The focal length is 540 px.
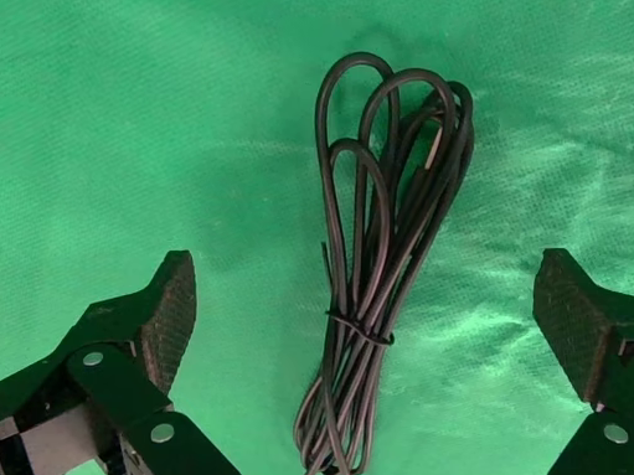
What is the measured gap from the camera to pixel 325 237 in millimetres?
169

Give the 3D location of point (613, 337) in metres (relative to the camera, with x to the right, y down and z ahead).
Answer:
(0.061, 0.021, 0.109)

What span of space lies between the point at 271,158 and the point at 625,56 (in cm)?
10.2

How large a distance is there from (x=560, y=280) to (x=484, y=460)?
98 millimetres

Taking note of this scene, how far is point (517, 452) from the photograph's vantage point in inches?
7.74

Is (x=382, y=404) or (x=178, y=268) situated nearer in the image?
(x=178, y=268)

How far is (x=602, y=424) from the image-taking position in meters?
0.081

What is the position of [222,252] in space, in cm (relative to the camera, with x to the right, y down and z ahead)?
(-3.0, 0.5, 17.3)

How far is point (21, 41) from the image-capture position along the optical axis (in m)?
0.152

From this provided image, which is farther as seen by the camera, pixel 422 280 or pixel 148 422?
pixel 422 280

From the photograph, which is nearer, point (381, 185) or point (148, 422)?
point (148, 422)

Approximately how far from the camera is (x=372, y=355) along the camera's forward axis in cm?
17.4

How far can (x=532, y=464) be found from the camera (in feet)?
0.651

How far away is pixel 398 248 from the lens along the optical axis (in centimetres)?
16.0

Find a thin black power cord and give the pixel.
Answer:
[387, 247]

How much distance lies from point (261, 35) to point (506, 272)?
102 millimetres

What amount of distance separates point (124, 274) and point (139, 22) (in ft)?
0.257

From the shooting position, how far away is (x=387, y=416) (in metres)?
0.193
